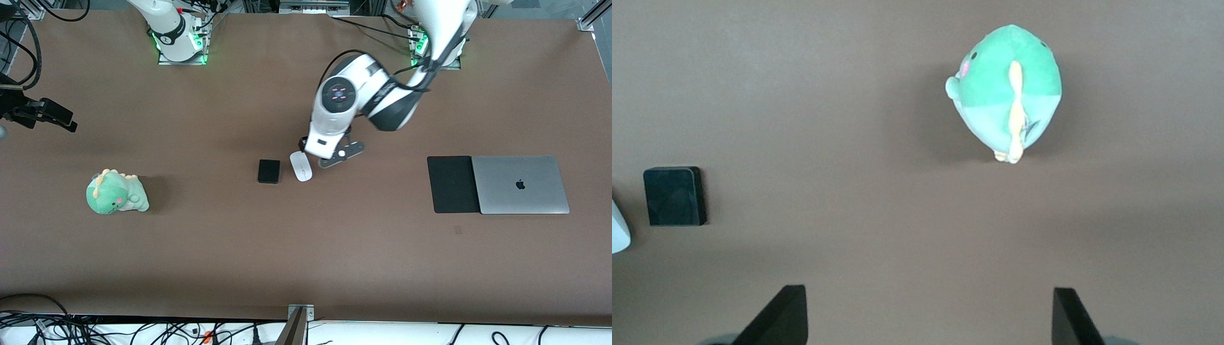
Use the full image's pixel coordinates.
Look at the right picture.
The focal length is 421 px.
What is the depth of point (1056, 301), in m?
0.144
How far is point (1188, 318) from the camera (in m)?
0.606
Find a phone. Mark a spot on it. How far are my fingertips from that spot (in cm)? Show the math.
Where the fingertips would meet: at (933, 298), depth ≈ 16.4 cm
Phone: at (674, 195), depth ≈ 58.2 cm
Forward = object depth - fingertip depth = 58.2 - 16.4 = 41.8 cm
Right of the fingertips ≈ -39.1 cm
Down from the fingertips ≈ 1.2 cm
Total distance = sqrt(forward^2 + right^2 + down^2) = sqrt(41.8^2 + (-39.1)^2 + 1.2^2) = 57.2 cm
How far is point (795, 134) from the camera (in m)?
0.581
